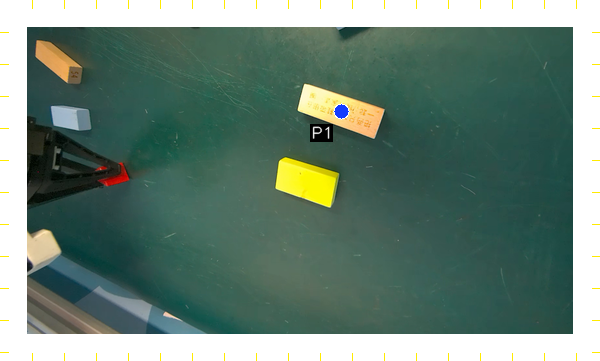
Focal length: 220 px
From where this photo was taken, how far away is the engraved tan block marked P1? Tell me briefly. Roughly 188 mm.
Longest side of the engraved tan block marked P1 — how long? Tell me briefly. It measures roughly 73 mm.
